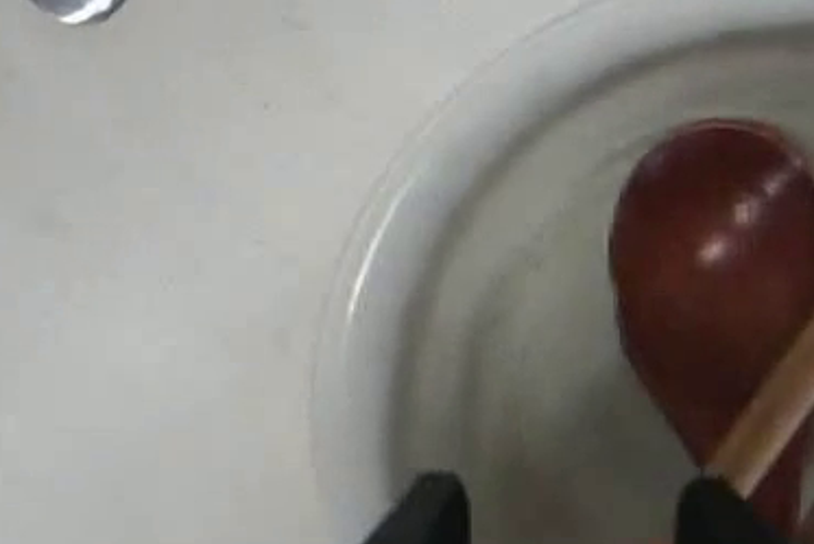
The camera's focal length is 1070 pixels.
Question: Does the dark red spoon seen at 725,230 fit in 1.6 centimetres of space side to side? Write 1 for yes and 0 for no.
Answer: 0

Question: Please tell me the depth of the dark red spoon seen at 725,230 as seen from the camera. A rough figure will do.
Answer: 18 centimetres from the camera.

